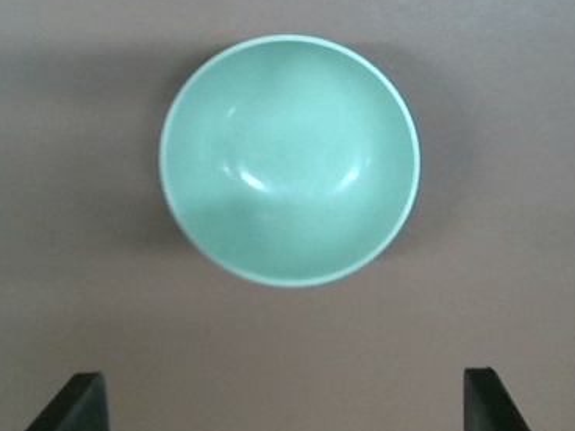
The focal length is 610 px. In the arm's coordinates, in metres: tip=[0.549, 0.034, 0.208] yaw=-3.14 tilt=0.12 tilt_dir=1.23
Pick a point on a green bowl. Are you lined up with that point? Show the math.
Green bowl: pixel (289, 153)
Where the gripper would land: (319, 182)
Gap right in the image ≈ -0.017 m
Gap up in the image ≈ 0.016 m
Image right, in the arm's axes = (cos(yaw), sin(yaw)) = (cos(-3.14), sin(-3.14)) = (-1.000, -0.002)
Image up, in the arm's axes = (-sin(yaw), cos(yaw)) = (0.002, -1.000)
Move = gap right × image right + gap up × image up = -0.017 × (-1.000, -0.002) + 0.016 × (0.002, -1.000) = (0.017, -0.016) m
Goal = tip + move = (0.549, 0.034) + (0.017, -0.016) = (0.566, 0.018) m
Distance to move = √(0.017² + (-0.016)²) = 0.023 m
Lined up (within 0.02 m)? 0.023 ≥ 0.02, so no
